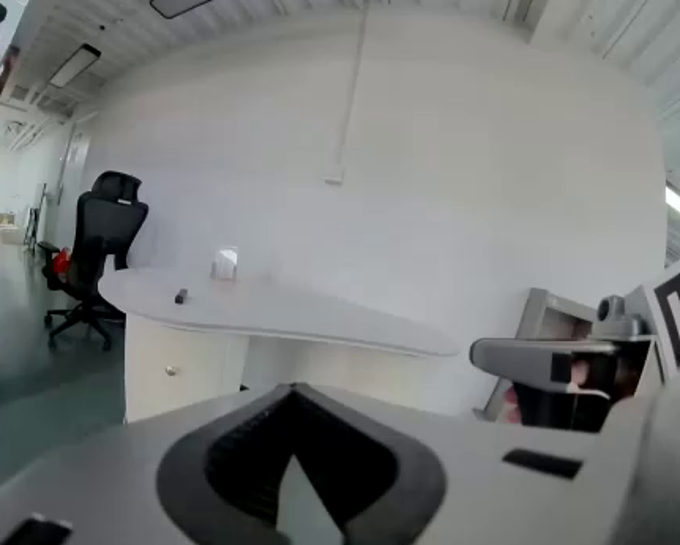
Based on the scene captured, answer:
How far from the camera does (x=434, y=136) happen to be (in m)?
1.082

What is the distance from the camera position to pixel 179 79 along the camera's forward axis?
54.36 inches

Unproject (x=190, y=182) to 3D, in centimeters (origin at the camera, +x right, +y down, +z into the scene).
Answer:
(-99.0, -62.3, 133.5)

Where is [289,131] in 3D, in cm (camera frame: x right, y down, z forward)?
(-26.2, -81.0, 122.0)

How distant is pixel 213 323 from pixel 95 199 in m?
1.306

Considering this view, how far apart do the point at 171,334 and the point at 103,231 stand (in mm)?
1256

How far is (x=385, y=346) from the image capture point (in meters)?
0.610

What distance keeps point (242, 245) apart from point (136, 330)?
870mm

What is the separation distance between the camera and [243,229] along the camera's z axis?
126.4 cm

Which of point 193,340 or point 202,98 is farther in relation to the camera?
point 202,98

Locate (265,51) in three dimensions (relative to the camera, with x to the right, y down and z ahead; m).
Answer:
(-0.437, -1.561, 1.245)

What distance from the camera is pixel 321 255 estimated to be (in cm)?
118.5

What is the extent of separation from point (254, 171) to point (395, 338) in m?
1.166

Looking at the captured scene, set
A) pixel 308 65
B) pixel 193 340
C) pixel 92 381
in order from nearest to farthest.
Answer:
pixel 193 340 → pixel 92 381 → pixel 308 65

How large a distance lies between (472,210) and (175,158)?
6.220ft

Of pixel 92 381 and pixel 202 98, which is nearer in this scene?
pixel 92 381

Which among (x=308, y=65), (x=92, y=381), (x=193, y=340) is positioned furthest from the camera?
(x=308, y=65)

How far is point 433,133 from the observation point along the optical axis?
1.084 m

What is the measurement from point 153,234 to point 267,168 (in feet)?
3.337

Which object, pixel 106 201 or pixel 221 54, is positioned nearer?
pixel 106 201

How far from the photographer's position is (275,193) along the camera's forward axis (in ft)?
4.041

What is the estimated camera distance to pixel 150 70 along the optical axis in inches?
57.70

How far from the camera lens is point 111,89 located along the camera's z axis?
1.611m
